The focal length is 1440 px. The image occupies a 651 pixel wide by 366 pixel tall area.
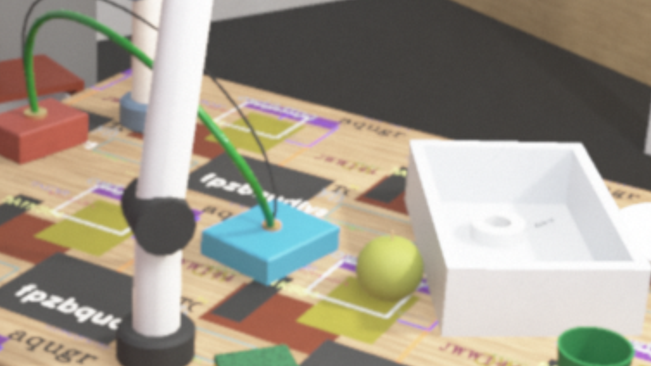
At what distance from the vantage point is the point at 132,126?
1.793m

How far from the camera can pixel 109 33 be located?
4.881 feet

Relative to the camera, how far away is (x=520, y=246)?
1.566 metres

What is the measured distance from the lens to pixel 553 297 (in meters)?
1.383

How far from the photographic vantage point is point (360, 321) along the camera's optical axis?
4.631 feet

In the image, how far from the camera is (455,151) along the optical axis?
1627 mm

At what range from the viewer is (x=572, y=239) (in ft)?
5.207

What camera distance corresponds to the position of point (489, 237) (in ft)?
5.093

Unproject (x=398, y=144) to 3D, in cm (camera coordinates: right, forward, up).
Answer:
(9.1, 180.9, 4.9)

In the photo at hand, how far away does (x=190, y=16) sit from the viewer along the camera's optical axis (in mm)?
1187

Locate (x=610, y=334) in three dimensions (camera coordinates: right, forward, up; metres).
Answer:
(0.251, 1.262, -0.134)
